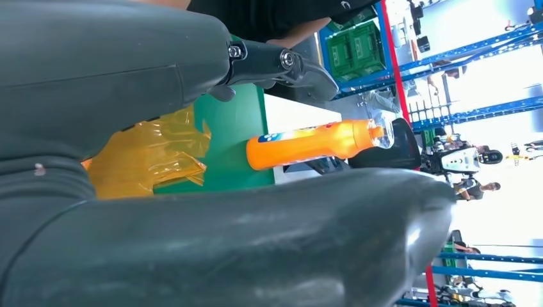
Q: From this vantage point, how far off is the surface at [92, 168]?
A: 13.7 inches from the camera.
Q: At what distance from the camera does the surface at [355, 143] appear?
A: I'd say 20.4 inches.
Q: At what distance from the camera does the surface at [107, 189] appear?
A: Around 14.1 inches.
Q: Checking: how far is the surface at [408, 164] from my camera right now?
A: The depth is 59.4 inches.
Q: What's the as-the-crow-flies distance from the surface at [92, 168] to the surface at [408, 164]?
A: It's about 59.7 inches.
